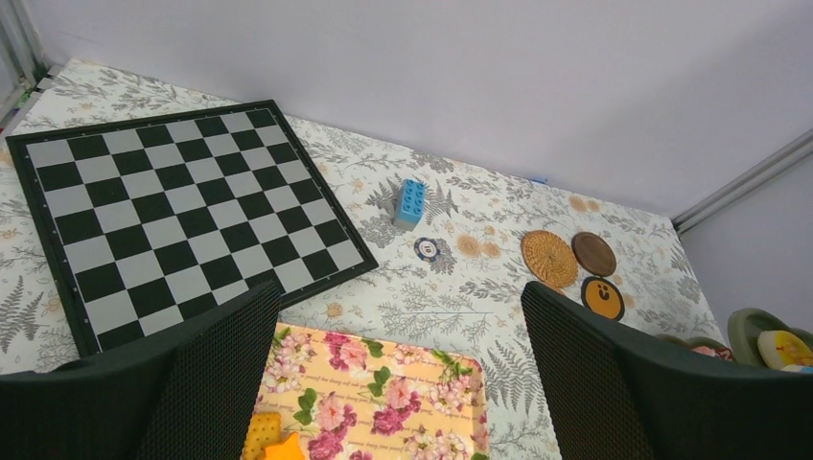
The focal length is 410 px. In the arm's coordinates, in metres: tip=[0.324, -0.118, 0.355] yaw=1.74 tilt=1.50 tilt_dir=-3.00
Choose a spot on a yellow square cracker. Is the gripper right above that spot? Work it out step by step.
Yellow square cracker: at (264, 426)
Spot straight below the gripper: (288, 435)
Error right in the image ≈ -0.023 m
Error up in the image ≈ 0.010 m
Image right, in the arm's axes = (cos(yaw), sin(yaw)) = (cos(1.74), sin(1.74)) = (-0.168, 0.986)
Image up, in the arm's axes = (-sin(yaw), cos(yaw)) = (-0.986, -0.168)
Move = error right * image right + error up * image up = -0.023 * (-0.168, 0.986) + 0.010 * (-0.986, -0.168) = (-0.006, -0.024) m
New position = tip + move = (0.324, -0.118) + (-0.006, -0.024) = (0.318, -0.142) m
Length of the move = sqrt((-0.006)^2 + (-0.024)^2) = 0.025 m
Lined up (within 0.02 m)? 0.025 >= 0.02, so no
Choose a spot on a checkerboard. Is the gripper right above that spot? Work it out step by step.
Checkerboard: at (187, 211)
Spot straight below the gripper: (288, 435)
Error right in the image ≈ -0.155 m
Error up in the image ≈ 0.233 m
Image right, in the arm's axes = (cos(yaw), sin(yaw)) = (cos(1.74), sin(1.74)) = (-0.168, 0.986)
Image up, in the arm's axes = (-sin(yaw), cos(yaw)) = (-0.986, -0.168)
Move = error right * image right + error up * image up = -0.155 * (-0.168, 0.986) + 0.233 * (-0.986, -0.168) = (-0.204, -0.192) m
New position = tip + move = (0.324, -0.118) + (-0.204, -0.192) = (0.120, -0.310) m
Length of the move = sqrt((-0.204)^2 + (-0.192)^2) = 0.280 m
Lined up (within 0.02 m)? 0.280 >= 0.02, so no
